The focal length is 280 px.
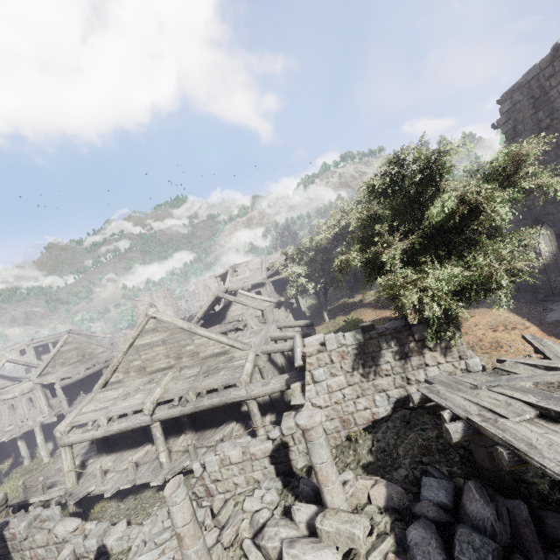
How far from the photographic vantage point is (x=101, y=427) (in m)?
11.9

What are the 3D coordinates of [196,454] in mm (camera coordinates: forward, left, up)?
(11461, 3420, -7145)

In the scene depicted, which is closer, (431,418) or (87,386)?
(431,418)

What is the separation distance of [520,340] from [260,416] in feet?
33.7

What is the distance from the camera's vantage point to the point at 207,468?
8.91 metres

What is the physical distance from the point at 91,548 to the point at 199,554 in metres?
6.23

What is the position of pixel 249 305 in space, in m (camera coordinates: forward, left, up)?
(22.69, 2.45, -2.09)

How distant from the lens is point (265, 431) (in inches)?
436

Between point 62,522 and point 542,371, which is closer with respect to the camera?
point 542,371

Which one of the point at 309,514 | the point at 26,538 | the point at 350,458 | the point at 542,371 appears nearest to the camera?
the point at 542,371

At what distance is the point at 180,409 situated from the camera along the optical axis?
37.5 ft

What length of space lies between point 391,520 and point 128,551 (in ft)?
29.5

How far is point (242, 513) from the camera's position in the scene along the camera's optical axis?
7.93 metres

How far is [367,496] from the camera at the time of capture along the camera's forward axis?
21.0 feet

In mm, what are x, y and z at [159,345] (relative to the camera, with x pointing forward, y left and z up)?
(13977, 6006, -3254)

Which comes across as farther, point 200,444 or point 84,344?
point 84,344

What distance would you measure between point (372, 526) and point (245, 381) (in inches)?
257

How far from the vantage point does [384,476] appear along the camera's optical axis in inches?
267

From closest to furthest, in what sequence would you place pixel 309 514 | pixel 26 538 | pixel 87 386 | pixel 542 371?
pixel 542 371, pixel 309 514, pixel 26 538, pixel 87 386

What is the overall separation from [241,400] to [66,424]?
819 cm

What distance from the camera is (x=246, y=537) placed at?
7250 mm

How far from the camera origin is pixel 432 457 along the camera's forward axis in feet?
22.4

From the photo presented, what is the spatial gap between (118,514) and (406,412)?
12.5 meters
